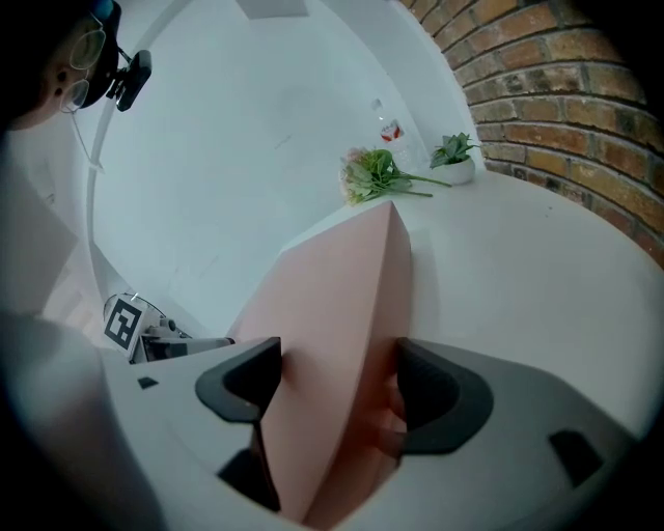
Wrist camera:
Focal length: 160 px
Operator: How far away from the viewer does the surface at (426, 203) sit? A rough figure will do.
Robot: 253 millimetres.
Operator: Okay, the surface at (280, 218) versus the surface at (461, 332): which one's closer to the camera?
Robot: The surface at (461, 332).
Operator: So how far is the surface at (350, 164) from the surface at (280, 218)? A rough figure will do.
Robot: 378 millimetres.
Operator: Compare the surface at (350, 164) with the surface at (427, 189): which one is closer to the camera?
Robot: The surface at (427, 189).
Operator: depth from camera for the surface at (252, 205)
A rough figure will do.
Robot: 594 millimetres.
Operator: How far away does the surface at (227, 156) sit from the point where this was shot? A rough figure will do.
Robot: 474 millimetres.
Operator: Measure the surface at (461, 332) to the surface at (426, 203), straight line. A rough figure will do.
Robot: 234 millimetres.
